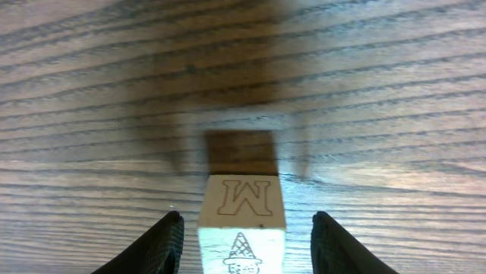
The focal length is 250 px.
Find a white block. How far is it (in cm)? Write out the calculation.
Location: (241, 218)
Edges: (199, 224), (285, 224)
Size in pixels = 285 - 199 = 86 px
Actual size ~ 2.9 cm
Depth = focal length * actual size / size in pixels = 250 * 2.9 / 86 = 8.4 cm
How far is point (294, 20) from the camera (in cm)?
7.9
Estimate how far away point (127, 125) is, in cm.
10.0
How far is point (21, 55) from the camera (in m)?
0.09
